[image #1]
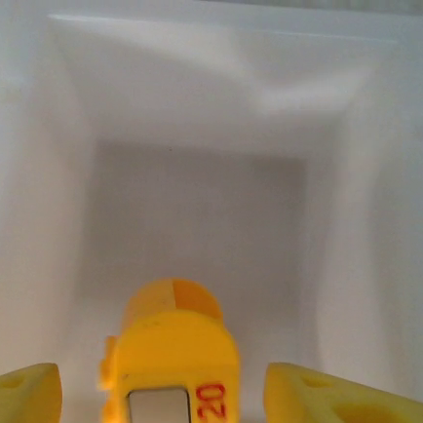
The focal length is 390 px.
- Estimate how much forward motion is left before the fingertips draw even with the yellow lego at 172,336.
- 2.7 cm.
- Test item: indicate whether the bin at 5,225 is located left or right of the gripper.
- Left.
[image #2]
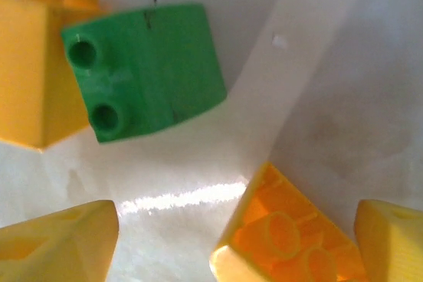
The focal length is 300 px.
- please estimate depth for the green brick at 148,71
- 7.5 cm.
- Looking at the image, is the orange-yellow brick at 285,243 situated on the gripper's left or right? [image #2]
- Right.
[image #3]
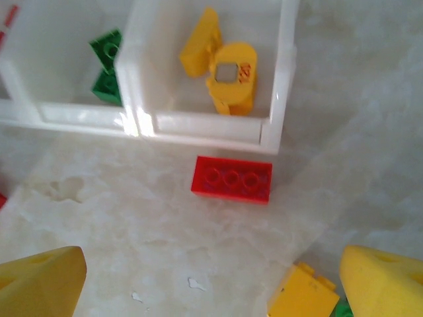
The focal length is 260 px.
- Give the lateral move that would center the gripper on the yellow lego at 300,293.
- Right by 5.9 cm.
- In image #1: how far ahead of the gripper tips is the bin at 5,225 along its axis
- 2.2 cm.
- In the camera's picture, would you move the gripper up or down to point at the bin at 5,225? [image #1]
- Up.
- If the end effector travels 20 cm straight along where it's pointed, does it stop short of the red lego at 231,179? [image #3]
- No.
